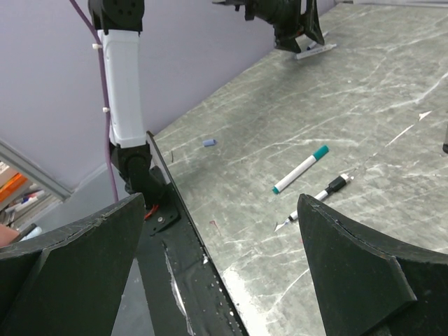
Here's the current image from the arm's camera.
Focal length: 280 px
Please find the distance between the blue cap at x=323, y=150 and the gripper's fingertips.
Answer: 374 millimetres
